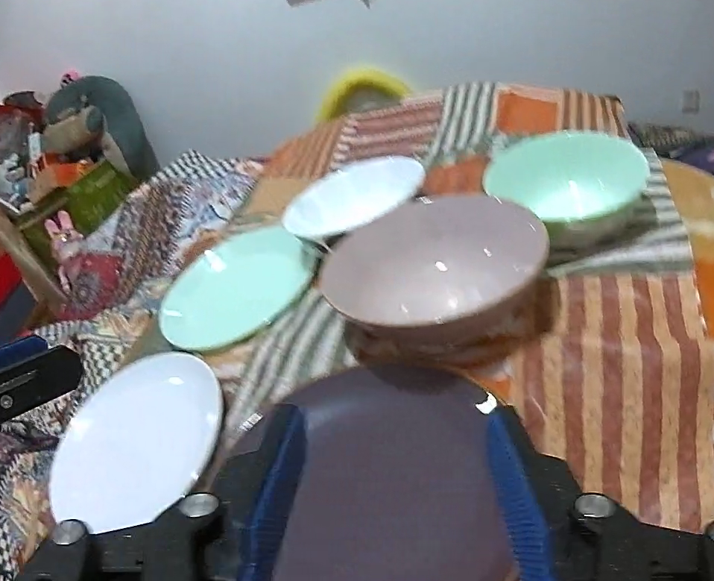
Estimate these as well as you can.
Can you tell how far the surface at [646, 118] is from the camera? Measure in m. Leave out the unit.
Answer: 1.43
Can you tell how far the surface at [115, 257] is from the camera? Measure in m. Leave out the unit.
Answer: 1.00
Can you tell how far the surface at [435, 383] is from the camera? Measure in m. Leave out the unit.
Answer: 0.27
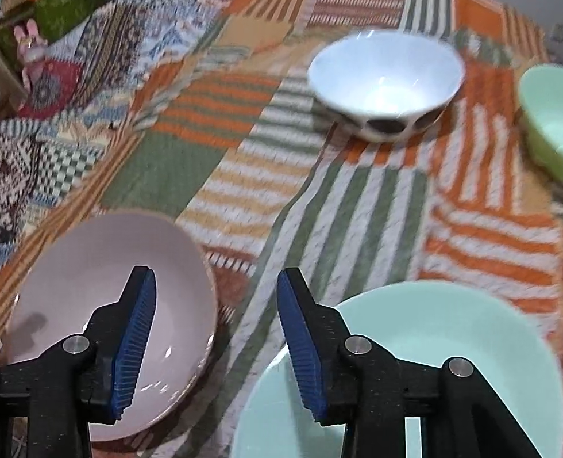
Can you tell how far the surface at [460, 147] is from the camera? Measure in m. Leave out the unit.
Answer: 0.26
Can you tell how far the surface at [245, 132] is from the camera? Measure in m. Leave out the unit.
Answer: 0.34
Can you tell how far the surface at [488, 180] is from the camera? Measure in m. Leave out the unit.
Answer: 0.26
